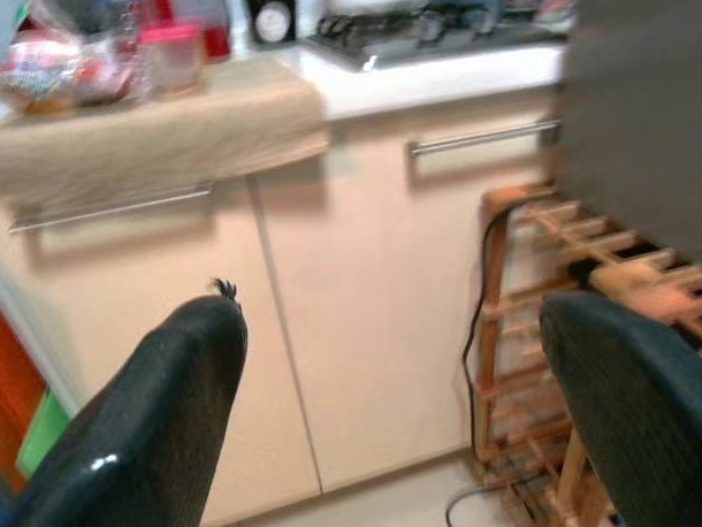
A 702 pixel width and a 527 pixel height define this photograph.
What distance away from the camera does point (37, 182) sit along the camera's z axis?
0.467 metres

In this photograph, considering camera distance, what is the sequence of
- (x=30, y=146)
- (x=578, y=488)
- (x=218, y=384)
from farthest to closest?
(x=578, y=488)
(x=30, y=146)
(x=218, y=384)

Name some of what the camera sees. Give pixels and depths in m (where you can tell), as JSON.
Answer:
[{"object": "beige counter cabinets", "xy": [366, 283], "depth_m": 0.650}, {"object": "beige cloth", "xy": [159, 132], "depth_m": 0.474}, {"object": "red-lidded tub", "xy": [170, 53], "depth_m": 0.508}, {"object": "dark bottle", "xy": [269, 13], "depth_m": 0.864}, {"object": "black cable", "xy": [483, 284]}]

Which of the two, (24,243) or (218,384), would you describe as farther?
(24,243)

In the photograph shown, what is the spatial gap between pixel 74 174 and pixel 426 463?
2.617 feet

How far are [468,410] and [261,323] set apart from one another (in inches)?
16.95

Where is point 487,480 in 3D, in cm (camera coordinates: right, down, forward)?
(26.0, 41.3, 88.6)

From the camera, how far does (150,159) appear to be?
1.588 ft

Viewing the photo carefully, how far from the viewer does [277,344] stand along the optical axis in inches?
26.21

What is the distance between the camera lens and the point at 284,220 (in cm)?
57.1

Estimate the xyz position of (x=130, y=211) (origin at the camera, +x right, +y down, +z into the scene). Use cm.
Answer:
(-24.0, -5.7, 51.4)

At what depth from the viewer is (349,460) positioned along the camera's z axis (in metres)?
0.837

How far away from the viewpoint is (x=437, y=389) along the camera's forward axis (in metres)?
0.798

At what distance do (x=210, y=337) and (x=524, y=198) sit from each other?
583 mm

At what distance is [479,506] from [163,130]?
82.6 centimetres

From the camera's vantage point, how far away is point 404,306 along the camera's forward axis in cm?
68.6

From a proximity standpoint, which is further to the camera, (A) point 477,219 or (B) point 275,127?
(A) point 477,219

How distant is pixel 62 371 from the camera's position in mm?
588
